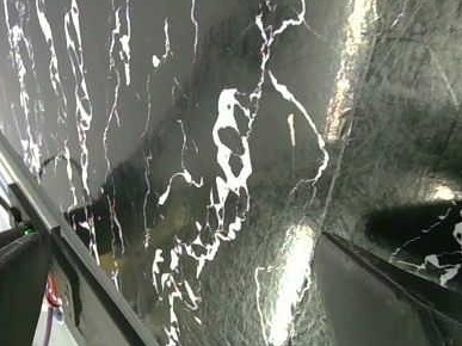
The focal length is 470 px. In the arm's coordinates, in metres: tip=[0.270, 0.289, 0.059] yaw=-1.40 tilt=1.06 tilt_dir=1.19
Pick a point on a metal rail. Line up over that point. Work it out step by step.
Metal rail: pixel (122, 333)
Where the gripper would land: (290, 207)
Gap right in the picture ≈ -0.174 m
Gap up in the picture ≈ -0.183 m
Picture right, in the arm's axes = (cos(yaw), sin(yaw)) = (cos(-1.40), sin(-1.40)) = (0.170, -0.985)
Picture up, in the arm's axes = (-sin(yaw), cos(yaw)) = (0.985, 0.170)
Move = gap right · picture right + gap up · picture up = -0.174 · (0.170, -0.985) + (-0.183) · (0.985, 0.170) = (-0.210, 0.140) m
New position = tip + move = (0.270, 0.289) + (-0.210, 0.140) = (0.060, 0.429) m
Length of the move = √((-0.210)² + 0.140²) = 0.252 m
Lined up to begin with (within 0.02 m)? 0.252 ≥ 0.02, so no
